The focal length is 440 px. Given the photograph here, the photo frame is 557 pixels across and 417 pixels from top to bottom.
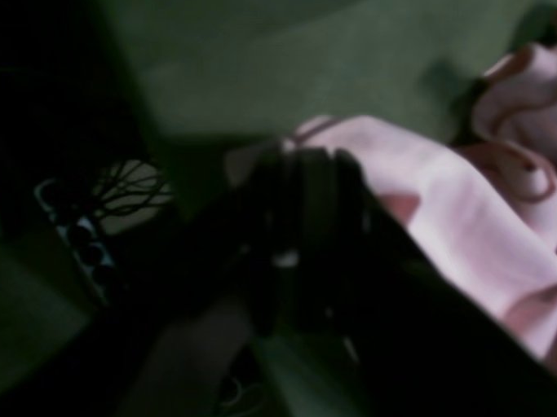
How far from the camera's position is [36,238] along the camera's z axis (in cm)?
82.9

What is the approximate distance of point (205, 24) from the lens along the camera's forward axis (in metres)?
0.17

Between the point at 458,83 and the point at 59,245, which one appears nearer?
the point at 458,83

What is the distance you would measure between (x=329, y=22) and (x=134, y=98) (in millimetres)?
86

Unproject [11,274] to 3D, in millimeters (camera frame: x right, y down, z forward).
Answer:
(-484, 121, 826)

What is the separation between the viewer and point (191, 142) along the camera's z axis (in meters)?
0.17

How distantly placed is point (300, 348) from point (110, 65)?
139 mm

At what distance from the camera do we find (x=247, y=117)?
178mm

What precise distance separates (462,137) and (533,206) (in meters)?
0.05

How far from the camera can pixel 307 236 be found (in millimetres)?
98

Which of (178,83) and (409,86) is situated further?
(409,86)

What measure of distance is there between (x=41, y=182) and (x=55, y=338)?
0.30 meters

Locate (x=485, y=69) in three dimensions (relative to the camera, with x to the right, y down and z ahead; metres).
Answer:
(0.101, -0.068, 0.211)

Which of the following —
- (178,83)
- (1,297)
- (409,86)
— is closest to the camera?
(178,83)

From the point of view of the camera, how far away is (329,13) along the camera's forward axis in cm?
18.4

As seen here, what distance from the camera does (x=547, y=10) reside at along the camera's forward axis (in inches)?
8.63

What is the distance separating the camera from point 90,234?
77.0 cm

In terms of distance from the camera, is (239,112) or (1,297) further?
(1,297)

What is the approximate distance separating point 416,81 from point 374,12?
36 mm

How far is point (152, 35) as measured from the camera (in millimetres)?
164

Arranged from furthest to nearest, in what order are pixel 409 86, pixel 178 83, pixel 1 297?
pixel 1 297 > pixel 409 86 > pixel 178 83

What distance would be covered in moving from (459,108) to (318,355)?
13.4cm

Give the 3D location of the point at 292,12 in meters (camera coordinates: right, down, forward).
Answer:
(0.006, -0.080, 0.179)
